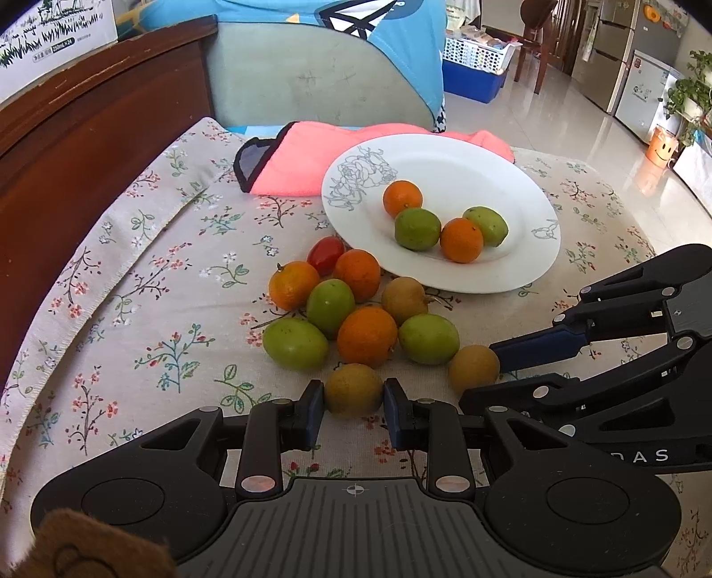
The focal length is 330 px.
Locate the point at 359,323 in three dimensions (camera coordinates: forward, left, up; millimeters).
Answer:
(168, -1, -8)

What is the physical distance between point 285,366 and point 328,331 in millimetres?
31

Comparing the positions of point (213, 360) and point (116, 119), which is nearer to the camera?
point (213, 360)

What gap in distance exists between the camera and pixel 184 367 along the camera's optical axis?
178mm

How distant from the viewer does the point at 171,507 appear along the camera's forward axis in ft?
0.153

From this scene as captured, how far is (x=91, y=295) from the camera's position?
0.189m

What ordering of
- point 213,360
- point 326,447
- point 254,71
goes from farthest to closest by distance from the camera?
1. point 254,71
2. point 213,360
3. point 326,447

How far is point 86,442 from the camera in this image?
144 millimetres

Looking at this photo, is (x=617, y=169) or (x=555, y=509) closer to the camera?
(x=555, y=509)

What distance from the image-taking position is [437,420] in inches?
3.69

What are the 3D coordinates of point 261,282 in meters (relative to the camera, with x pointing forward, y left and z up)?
(0.218, 0.064, 0.016)

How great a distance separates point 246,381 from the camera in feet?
0.577

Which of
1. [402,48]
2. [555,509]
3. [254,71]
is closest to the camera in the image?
[555,509]

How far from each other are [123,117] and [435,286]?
31.8 cm

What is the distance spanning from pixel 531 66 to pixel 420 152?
289.9 centimetres

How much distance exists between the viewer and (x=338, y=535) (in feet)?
0.145

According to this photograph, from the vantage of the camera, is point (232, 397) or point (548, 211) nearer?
point (232, 397)

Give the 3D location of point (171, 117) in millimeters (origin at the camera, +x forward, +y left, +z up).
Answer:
(294, 213, 219)

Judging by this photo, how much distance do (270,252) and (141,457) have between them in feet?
0.630

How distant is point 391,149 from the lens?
0.977ft

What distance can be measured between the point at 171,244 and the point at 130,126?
0.139 meters

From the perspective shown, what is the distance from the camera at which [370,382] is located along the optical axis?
149 mm

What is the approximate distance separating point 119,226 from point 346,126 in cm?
31.4
